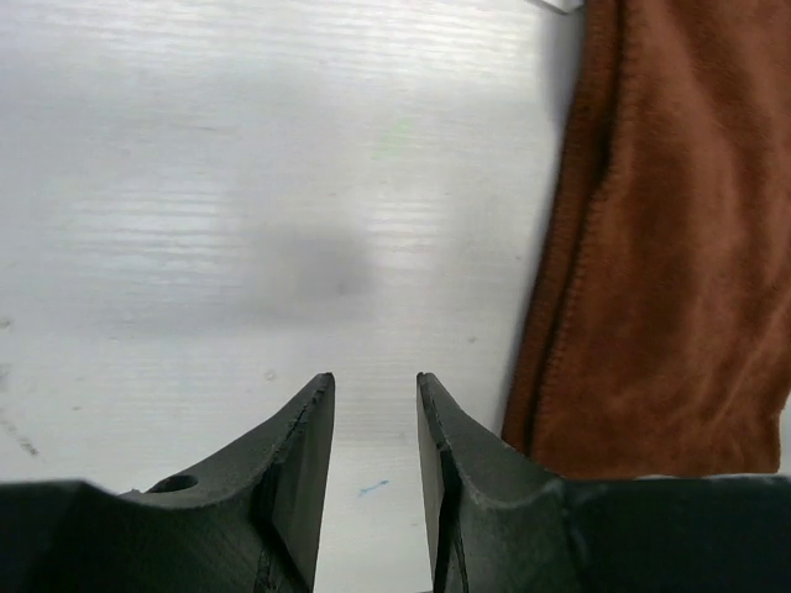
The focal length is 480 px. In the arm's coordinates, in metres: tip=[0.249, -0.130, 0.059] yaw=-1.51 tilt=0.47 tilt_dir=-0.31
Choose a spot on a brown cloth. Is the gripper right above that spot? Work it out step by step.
Brown cloth: pixel (655, 361)
Spot straight below the gripper: (358, 312)
Gap right in the image ≈ 0.133 m
Gap up in the image ≈ -0.029 m
Image right, in the arm's axes = (cos(yaw), sin(yaw)) = (cos(-1.51), sin(-1.51)) = (0.061, -0.998)
Image up, in the arm's axes = (-sin(yaw), cos(yaw)) = (0.998, 0.061)
Move = gap right × image right + gap up × image up = 0.133 × (0.061, -0.998) + (-0.029) × (0.998, 0.061) = (-0.021, -0.135) m
Target = tip + move = (0.249, -0.130) + (-0.021, -0.135) = (0.228, -0.265) m
Distance to move = √((-0.021)² + (-0.135)²) = 0.137 m
Lined up (within 0.02 m)? 0.137 ≥ 0.02, so no
